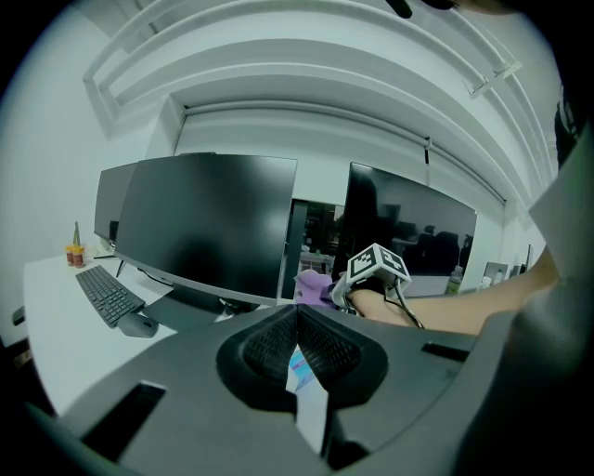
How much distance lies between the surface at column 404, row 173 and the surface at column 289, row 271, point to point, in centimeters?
98.4 cm.

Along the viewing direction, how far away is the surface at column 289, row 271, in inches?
33.1 in.

